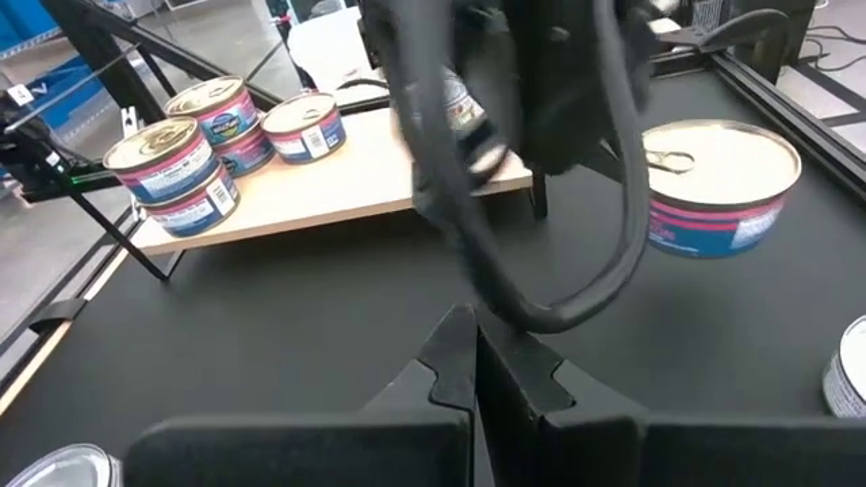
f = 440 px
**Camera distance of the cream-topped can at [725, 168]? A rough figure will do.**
26 centimeters.

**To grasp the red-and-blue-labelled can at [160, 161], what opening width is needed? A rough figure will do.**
8 centimeters.

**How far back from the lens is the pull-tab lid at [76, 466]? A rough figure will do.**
27 centimeters.

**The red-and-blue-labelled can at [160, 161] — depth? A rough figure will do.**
37 centimeters.

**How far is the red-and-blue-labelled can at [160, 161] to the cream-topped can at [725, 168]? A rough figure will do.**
42 centimeters.

